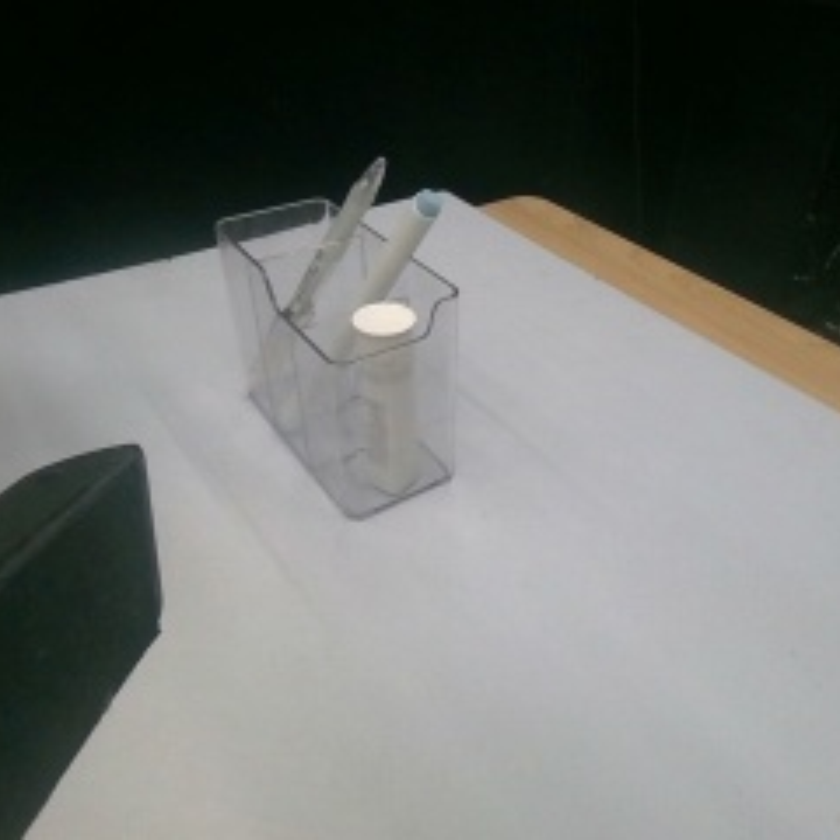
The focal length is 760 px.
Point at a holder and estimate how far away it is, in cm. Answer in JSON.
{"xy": [369, 397], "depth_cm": 31.5}
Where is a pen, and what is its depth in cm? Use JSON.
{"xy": [365, 190], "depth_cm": 35.6}
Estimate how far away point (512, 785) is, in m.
0.252
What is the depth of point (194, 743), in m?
0.261
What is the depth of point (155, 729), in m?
0.265
